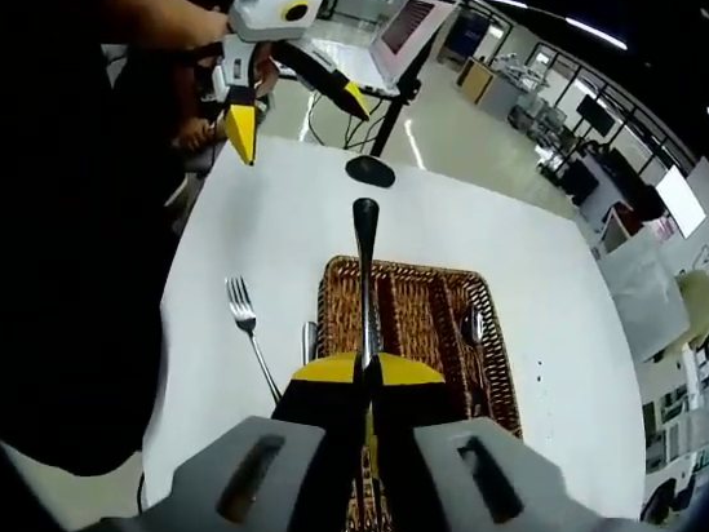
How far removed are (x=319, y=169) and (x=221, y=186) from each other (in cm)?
19.1

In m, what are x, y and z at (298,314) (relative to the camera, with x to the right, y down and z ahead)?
(-0.071, 0.063, 0.342)

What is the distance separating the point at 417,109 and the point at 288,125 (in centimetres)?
193.1

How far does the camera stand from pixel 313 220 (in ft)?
1.411

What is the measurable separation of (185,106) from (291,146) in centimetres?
46.5

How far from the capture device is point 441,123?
2.928m

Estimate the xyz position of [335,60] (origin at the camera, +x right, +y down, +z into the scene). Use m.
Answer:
(-0.050, -0.477, 0.504)

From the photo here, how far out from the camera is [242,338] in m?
0.301

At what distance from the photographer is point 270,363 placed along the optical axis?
0.297m

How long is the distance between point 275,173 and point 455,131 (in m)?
3.215

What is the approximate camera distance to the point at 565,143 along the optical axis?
3.726 m

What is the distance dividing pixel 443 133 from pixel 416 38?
8.972 feet

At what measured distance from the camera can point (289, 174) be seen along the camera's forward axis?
46.9cm

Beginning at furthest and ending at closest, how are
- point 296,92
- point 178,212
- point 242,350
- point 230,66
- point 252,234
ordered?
1. point 296,92
2. point 178,212
3. point 252,234
4. point 242,350
5. point 230,66

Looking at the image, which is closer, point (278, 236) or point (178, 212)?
point (278, 236)

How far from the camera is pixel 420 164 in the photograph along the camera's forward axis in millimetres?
2207

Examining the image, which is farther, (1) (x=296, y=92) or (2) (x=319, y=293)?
(1) (x=296, y=92)

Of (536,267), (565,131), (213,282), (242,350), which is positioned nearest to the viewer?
(242,350)

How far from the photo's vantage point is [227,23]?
0.166 m

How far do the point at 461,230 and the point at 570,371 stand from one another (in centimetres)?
40.3

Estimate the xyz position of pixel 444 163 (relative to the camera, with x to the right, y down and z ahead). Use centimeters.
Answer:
(86.4, -96.9, 237.3)

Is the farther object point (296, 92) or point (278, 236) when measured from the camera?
point (296, 92)

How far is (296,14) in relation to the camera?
0.166 m
